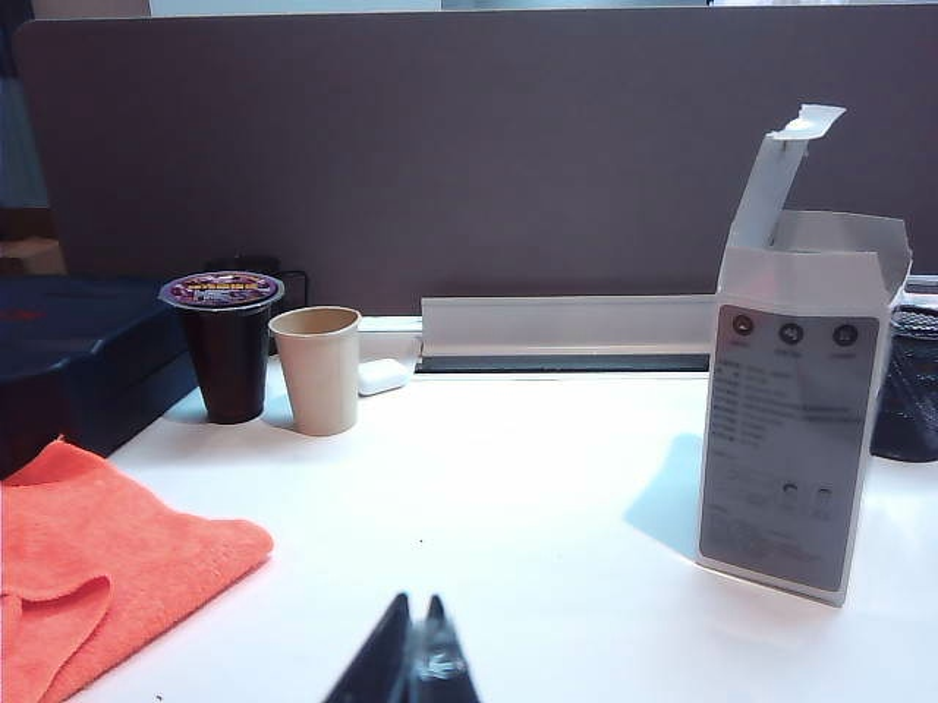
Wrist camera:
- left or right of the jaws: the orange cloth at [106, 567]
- Left
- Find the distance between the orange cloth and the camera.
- 38.3 centimetres
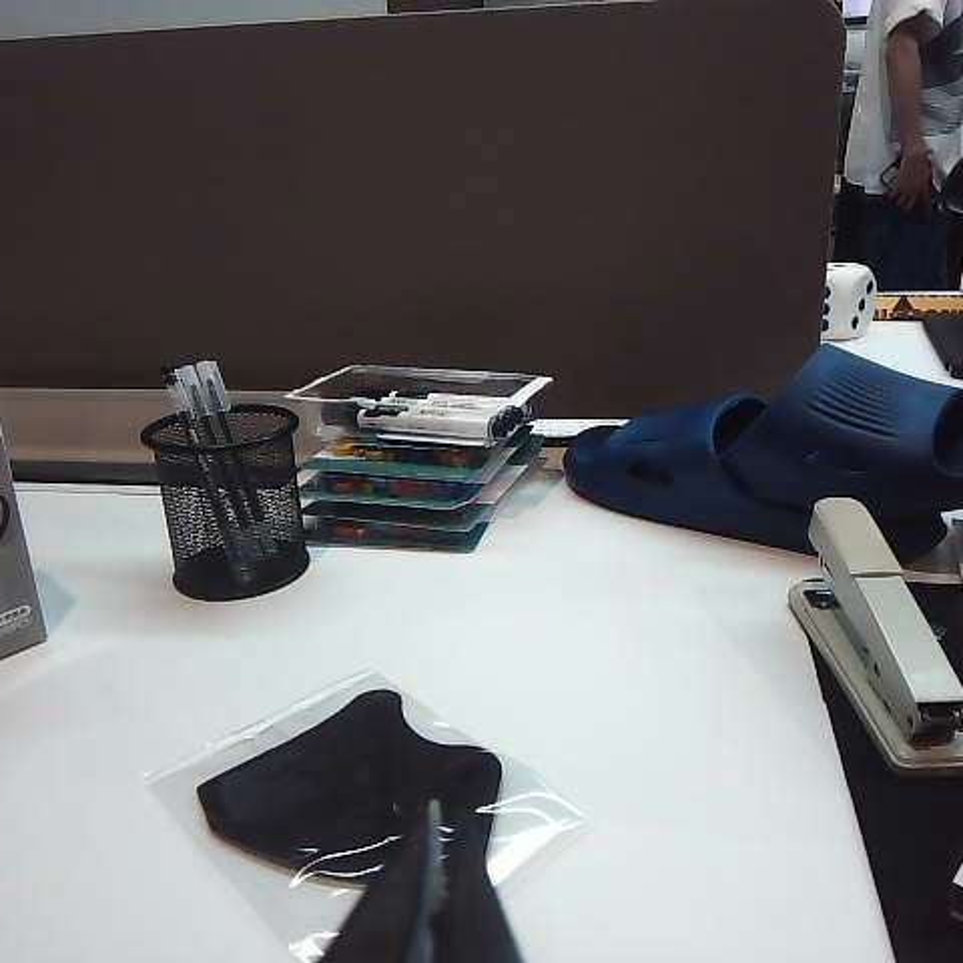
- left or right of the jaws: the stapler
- Right
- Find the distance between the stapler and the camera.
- 42.9 centimetres
